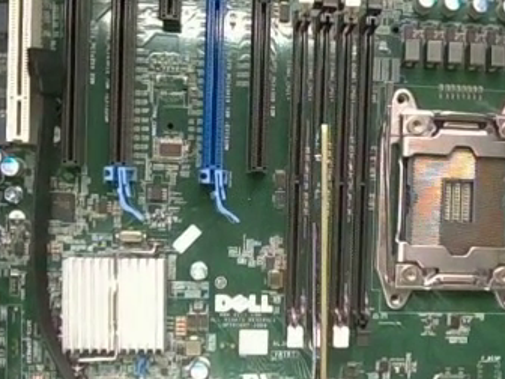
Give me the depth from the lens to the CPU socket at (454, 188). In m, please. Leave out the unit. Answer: 0.281
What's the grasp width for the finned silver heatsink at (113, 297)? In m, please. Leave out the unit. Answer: 0.044
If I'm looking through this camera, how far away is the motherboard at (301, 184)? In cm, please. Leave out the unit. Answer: 27.4
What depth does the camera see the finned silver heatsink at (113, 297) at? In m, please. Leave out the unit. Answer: 0.261
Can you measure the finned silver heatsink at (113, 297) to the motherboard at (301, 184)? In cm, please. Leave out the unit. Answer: 9.8
